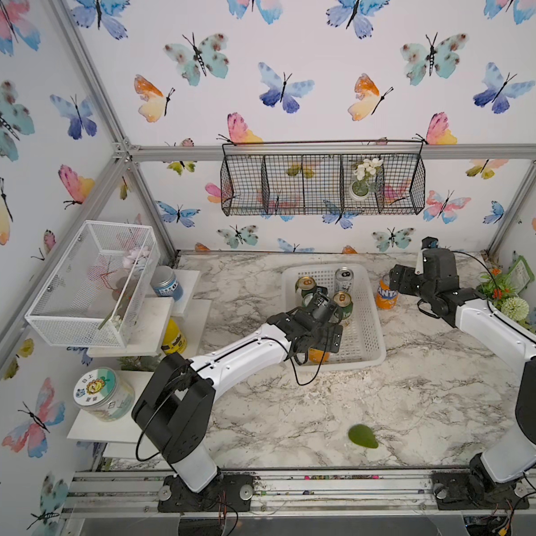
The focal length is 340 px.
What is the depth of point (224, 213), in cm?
94.1
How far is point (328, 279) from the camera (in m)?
0.987
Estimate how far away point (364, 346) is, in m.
0.972
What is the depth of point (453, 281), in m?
0.702
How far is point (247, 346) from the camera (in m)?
0.550
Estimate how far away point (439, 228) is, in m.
1.170
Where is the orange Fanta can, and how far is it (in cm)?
(386, 298), 102.3 cm
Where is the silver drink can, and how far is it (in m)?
(344, 276), 0.975 m
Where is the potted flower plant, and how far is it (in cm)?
(493, 287), 92.0 cm
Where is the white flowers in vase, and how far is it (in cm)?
(366, 171), 90.5 cm
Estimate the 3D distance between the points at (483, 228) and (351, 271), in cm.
54.2
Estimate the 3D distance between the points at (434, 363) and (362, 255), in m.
0.462
